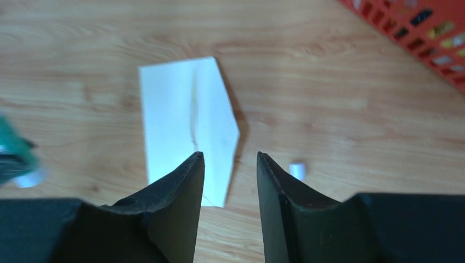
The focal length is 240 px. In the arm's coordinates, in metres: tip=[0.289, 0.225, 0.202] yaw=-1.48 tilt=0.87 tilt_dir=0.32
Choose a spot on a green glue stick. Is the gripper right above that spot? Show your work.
Green glue stick: pixel (21, 169)
Where the gripper would land: (263, 138)
Gap right in the picture: about -0.146 m
Gap up in the picture: about -0.010 m
Picture right, in the arm's axes = (cos(yaw), sin(yaw)) = (cos(-1.48), sin(-1.48)) = (0.091, -0.996)
Picture up, in the arm's axes = (-sin(yaw), cos(yaw)) = (0.996, 0.091)
Move = gap right * picture right + gap up * picture up = -0.146 * (0.091, -0.996) + (-0.010) * (0.996, 0.091) = (-0.023, 0.145) m
New position = tip + move = (0.289, 0.225) + (-0.023, 0.145) = (0.266, 0.370) m
Distance to move = sqrt((-0.023)^2 + 0.145^2) = 0.147 m
Lined up (within 0.02 m)? 0.147 >= 0.02, so no
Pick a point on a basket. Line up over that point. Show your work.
Basket: pixel (421, 24)
Where the gripper would land: (263, 138)
Gap right in the picture: about 0.155 m
Gap up in the picture: about 0.109 m
Picture right, in the arm's axes = (cos(yaw), sin(yaw)) = (cos(-1.48), sin(-1.48)) = (0.091, -0.996)
Picture up, in the arm's axes = (-sin(yaw), cos(yaw)) = (0.996, 0.091)
Move = gap right * picture right + gap up * picture up = 0.155 * (0.091, -0.996) + 0.109 * (0.996, 0.091) = (0.123, -0.144) m
New position = tip + move = (0.289, 0.225) + (0.123, -0.144) = (0.412, 0.081) m
Distance to move = sqrt(0.123^2 + (-0.144)^2) = 0.189 m
Lined up before moving (within 0.02 m)? 0.189 >= 0.02, so no
